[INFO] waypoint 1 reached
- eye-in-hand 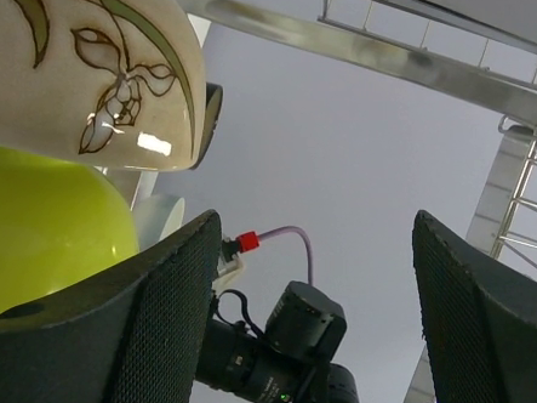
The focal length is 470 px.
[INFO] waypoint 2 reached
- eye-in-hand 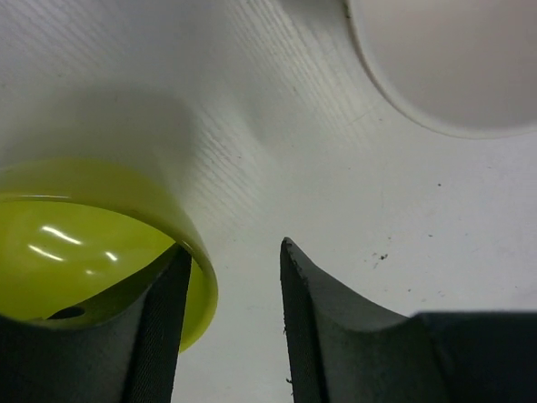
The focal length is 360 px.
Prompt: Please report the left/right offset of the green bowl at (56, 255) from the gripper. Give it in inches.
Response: left by 3.6

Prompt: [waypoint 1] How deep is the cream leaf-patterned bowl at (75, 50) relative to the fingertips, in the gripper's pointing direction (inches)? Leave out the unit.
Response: 1.2

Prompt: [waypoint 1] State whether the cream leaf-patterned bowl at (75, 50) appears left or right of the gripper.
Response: left

